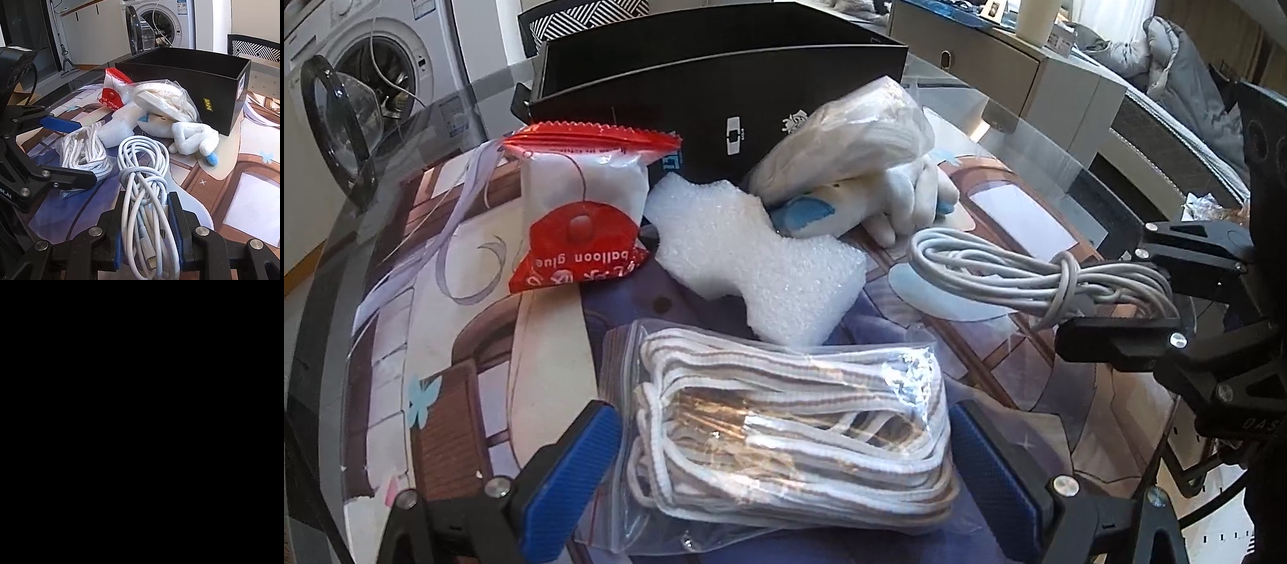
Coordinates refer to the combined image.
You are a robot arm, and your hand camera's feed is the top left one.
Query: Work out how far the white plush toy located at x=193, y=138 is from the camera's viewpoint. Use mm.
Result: 173mm
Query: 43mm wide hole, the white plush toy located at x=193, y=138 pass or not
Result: yes
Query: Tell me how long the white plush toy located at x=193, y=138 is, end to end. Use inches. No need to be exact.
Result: 2in
